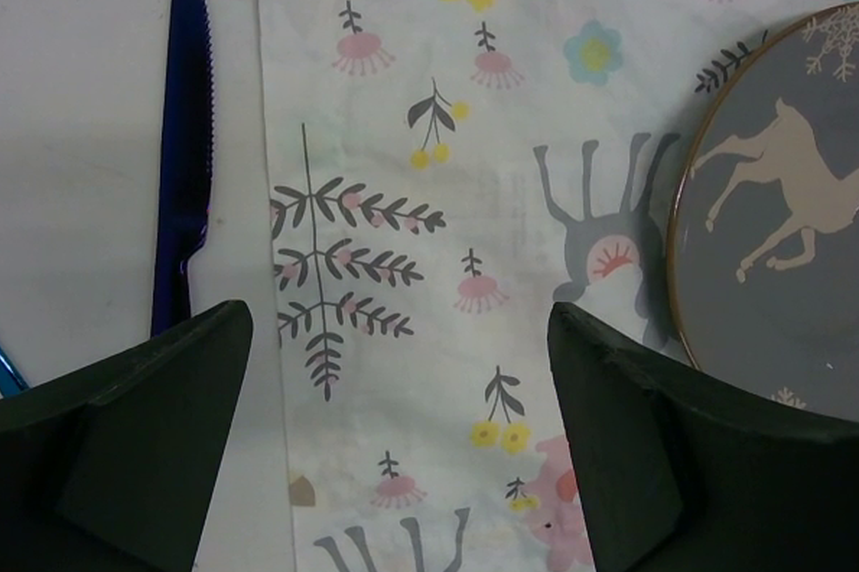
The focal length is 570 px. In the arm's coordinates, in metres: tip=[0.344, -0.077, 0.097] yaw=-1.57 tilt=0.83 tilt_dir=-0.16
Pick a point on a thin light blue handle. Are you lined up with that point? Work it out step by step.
Thin light blue handle: pixel (2, 370)
Where the gripper would land if it went straight down: (369, 275)
Gap right in the picture ~ -0.148 m
Gap up in the picture ~ -0.035 m
Picture right, in the arm's axes = (cos(yaw), sin(yaw)) = (cos(-1.57), sin(-1.57)) = (0.001, -1.000)
Picture up, in the arm's axes = (-sin(yaw), cos(yaw)) = (1.000, 0.001)
Move = gap right * picture right + gap up * picture up = -0.148 * (0.001, -1.000) + (-0.035) * (1.000, 0.001) = (-0.035, 0.148) m
Target = tip + move = (0.344, -0.077) + (-0.035, 0.148) = (0.309, 0.071) m
Length of the move = sqrt((-0.035)**2 + 0.148**2) = 0.152 m
Lined up (within 0.02 m)? 0.152 >= 0.02, so no
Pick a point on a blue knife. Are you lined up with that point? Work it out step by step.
Blue knife: pixel (185, 187)
Where the gripper would land if it went straight down: (369, 275)
Gap right in the picture ~ -0.074 m
Gap up in the picture ~ 0.038 m
Picture right, in the arm's axes = (cos(yaw), sin(yaw)) = (cos(-1.57), sin(-1.57)) = (0.001, -1.000)
Picture up, in the arm's axes = (-sin(yaw), cos(yaw)) = (1.000, 0.001)
Move = gap right * picture right + gap up * picture up = -0.074 * (0.001, -1.000) + 0.038 * (1.000, 0.001) = (0.038, 0.074) m
Target = tip + move = (0.344, -0.077) + (0.038, 0.074) = (0.382, -0.003) m
Length of the move = sqrt(0.038**2 + 0.074**2) = 0.083 m
Lined up (within 0.02 m)? 0.083 >= 0.02, so no
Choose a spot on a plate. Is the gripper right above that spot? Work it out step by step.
Plate: pixel (771, 236)
Where the gripper would land if it went straight down: (369, 275)
Gap right in the picture ~ 0.191 m
Gap up in the picture ~ 0.014 m
Picture right, in the arm's axes = (cos(yaw), sin(yaw)) = (cos(-1.57), sin(-1.57)) = (0.001, -1.000)
Picture up, in the arm's axes = (-sin(yaw), cos(yaw)) = (1.000, 0.001)
Move = gap right * picture right + gap up * picture up = 0.191 * (0.001, -1.000) + 0.014 * (1.000, 0.001) = (0.014, -0.191) m
Target = tip + move = (0.344, -0.077) + (0.014, -0.191) = (0.358, -0.268) m
Length of the move = sqrt(0.014**2 + (-0.191)**2) = 0.192 m
Lined up (within 0.02 m)? 0.192 >= 0.02, so no
